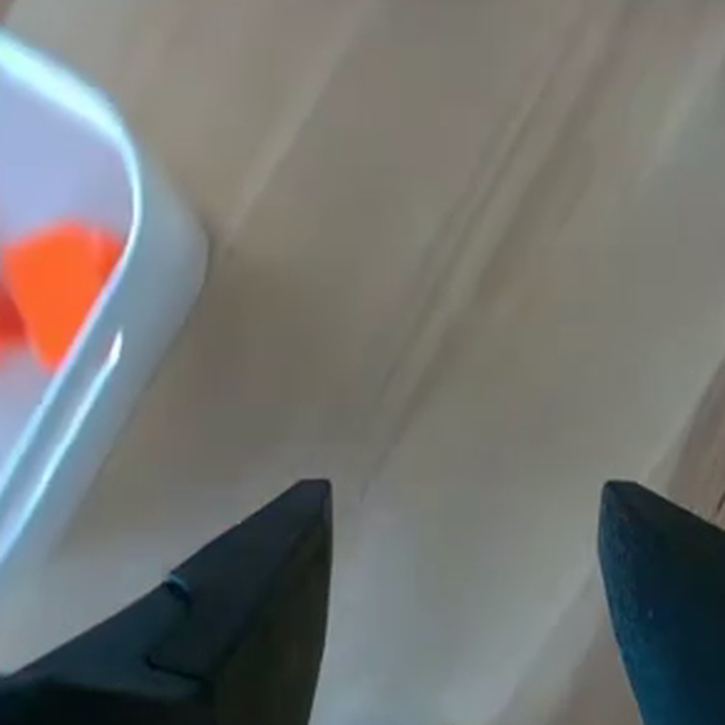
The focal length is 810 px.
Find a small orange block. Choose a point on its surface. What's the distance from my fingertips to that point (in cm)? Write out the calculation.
Where the fingertips would meet: pixel (479, 522), depth ≈ 11.0 cm
Small orange block: pixel (60, 264), depth ≈ 18.8 cm
Forward = object depth - fingertip depth = 18.8 - 11.0 = 7.8 cm
Right of the fingertips ≈ -9.1 cm
Down from the fingertips ≈ -4.7 cm
Total distance = √(forward² + right² + down²) = √(7.8² + (-9.1)² + (-4.7)²) = 12.9 cm
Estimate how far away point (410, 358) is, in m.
0.224
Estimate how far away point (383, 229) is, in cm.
22.2
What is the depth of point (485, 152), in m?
0.220
